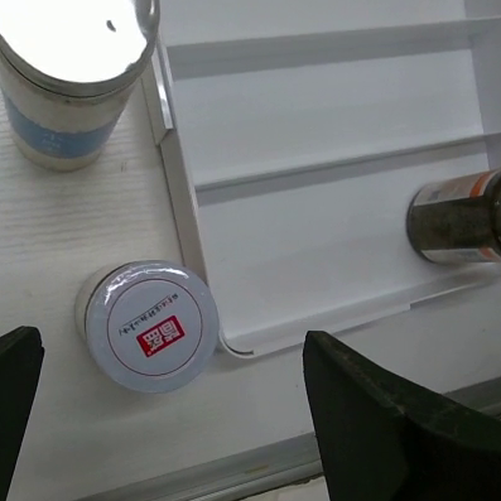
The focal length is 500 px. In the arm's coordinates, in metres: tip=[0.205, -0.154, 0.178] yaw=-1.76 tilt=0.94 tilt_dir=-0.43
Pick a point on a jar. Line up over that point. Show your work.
Jar: pixel (72, 39)
Spot straight below the gripper: (124, 324)
Offset right in the picture ≈ -0.028 m
Offset up in the picture ≈ 0.098 m
Picture right, in the arm's axes = (cos(yaw), sin(yaw)) = (cos(-1.76), sin(-1.76)) = (-0.188, -0.982)
Picture up, in the arm's axes = (-sin(yaw), cos(yaw)) = (0.982, -0.188)
Move = offset right × picture right + offset up × picture up = -0.028 × (-0.188, -0.982) + 0.098 × (0.982, -0.188) = (0.102, 0.009) m
Target = tip + move = (0.205, -0.154) + (0.102, 0.009) = (0.307, -0.145) m
Distance to move = √(0.102² + 0.009²) = 0.102 m
Lined up to begin with (within 0.02 m)? 0.102 ≥ 0.02, so no
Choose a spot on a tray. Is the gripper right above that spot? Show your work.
Tray: pixel (311, 100)
Spot straight below the gripper: (124, 324)
Offset right in the picture ≈ 0.145 m
Offset up in the picture ≈ 0.149 m
Picture right, in the arm's axes = (cos(yaw), sin(yaw)) = (cos(-1.76), sin(-1.76)) = (-0.188, -0.982)
Picture up, in the arm's axes = (-sin(yaw), cos(yaw)) = (0.982, -0.188)
Move = offset right × picture right + offset up × picture up = 0.145 × (-0.188, -0.982) + 0.149 × (0.982, -0.188) = (0.119, -0.170) m
Target = tip + move = (0.205, -0.154) + (0.119, -0.170) = (0.324, -0.324) m
Distance to move = √(0.119² + (-0.170)²) = 0.208 m
Lined up (within 0.02 m)? 0.208 ≥ 0.02, so no
